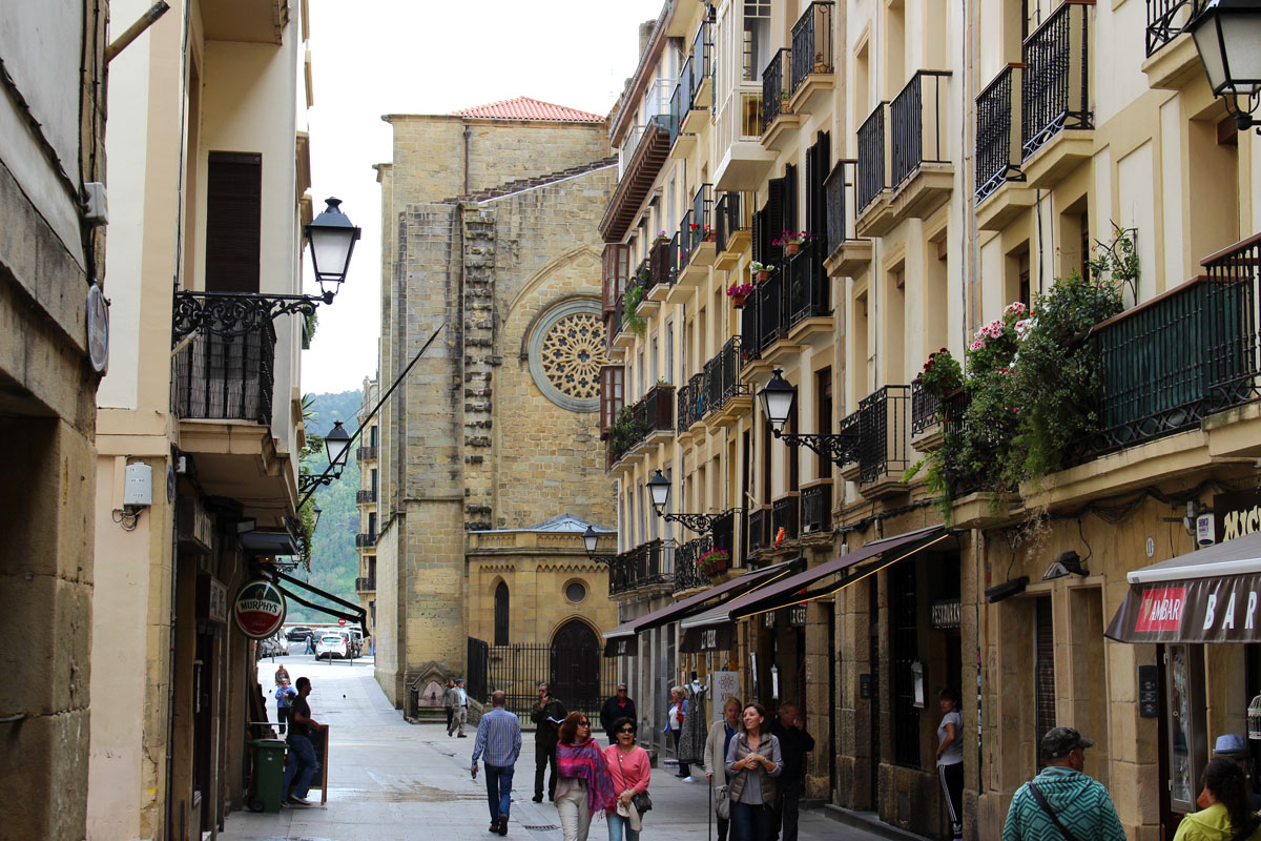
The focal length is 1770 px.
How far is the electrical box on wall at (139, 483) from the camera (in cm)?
1282.8
